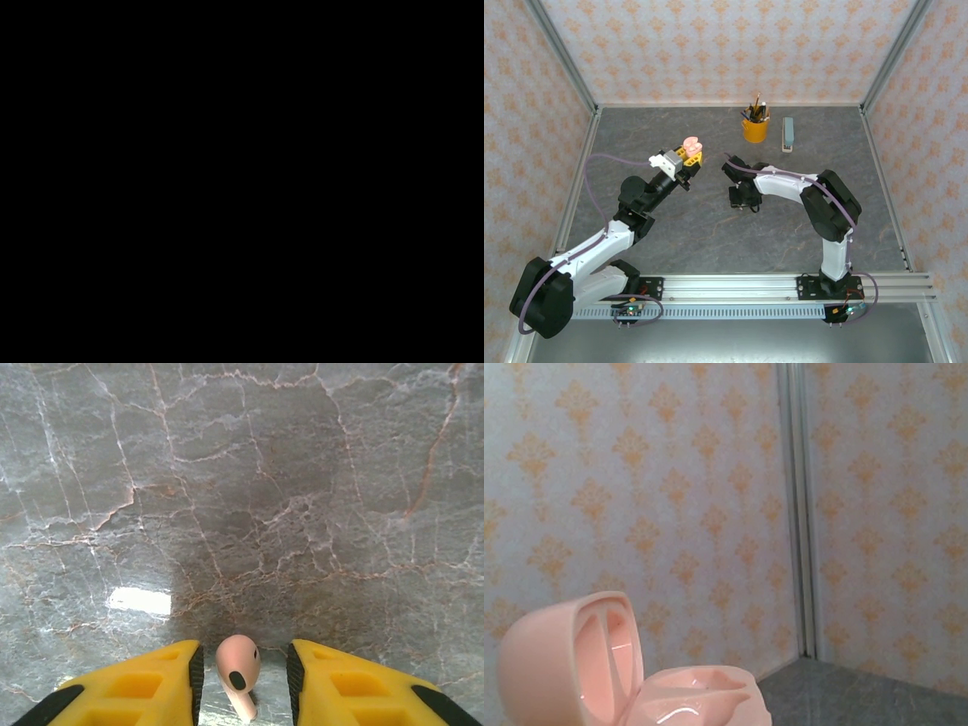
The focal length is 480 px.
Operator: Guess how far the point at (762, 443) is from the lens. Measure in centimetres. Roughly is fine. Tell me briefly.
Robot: About 85 cm from the camera.
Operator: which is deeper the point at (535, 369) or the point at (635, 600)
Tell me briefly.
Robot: The point at (635, 600) is farther.
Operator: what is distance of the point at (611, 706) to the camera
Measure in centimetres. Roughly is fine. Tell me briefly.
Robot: Around 7 cm.
